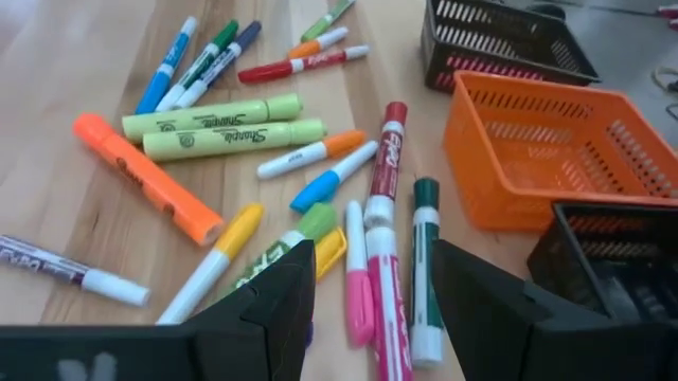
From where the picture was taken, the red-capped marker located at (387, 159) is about 23.8 cm away.
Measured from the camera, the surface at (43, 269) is 16.4 cm away.
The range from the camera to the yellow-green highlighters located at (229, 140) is 22.5 cm.
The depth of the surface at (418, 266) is 19.6 cm.
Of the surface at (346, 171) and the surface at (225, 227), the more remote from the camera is the surface at (346, 171).
